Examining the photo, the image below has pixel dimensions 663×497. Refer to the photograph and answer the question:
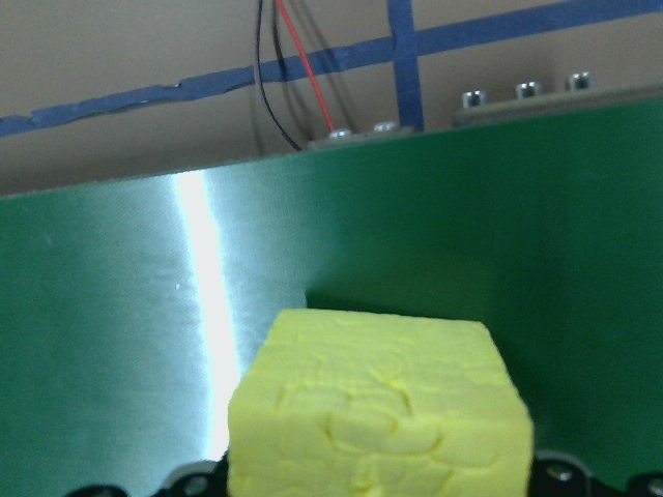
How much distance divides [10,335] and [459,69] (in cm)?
21.3

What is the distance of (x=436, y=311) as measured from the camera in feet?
0.492

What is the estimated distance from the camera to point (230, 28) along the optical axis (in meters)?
0.223

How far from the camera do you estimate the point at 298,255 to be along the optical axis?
0.513 feet

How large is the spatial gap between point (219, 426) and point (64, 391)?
0.216ft

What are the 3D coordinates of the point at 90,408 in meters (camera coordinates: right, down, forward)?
(-0.096, 0.063, 0.188)

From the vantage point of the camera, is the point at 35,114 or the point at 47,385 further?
the point at 35,114

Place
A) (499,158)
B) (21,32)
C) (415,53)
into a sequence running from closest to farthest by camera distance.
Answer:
1. (499,158)
2. (415,53)
3. (21,32)

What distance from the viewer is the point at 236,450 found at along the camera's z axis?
3.67 inches

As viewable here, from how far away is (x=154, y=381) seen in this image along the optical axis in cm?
17.9

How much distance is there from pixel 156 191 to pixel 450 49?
0.134m

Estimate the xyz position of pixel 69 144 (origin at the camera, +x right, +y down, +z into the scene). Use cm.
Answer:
(-14.0, -5.5, 25.2)

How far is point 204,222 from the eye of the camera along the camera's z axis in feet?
0.532

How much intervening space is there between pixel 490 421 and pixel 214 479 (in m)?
0.063

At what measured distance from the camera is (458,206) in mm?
143

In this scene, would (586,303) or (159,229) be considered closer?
(586,303)

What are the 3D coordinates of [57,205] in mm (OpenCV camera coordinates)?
(-101, -15, 173)

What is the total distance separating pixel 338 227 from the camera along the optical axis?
0.498 ft

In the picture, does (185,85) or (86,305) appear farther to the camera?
(185,85)

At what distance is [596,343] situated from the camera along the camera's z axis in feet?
0.469

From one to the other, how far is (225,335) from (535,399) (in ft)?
0.342

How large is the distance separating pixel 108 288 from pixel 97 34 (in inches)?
5.53

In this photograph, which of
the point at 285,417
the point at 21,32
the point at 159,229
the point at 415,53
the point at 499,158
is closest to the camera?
the point at 285,417
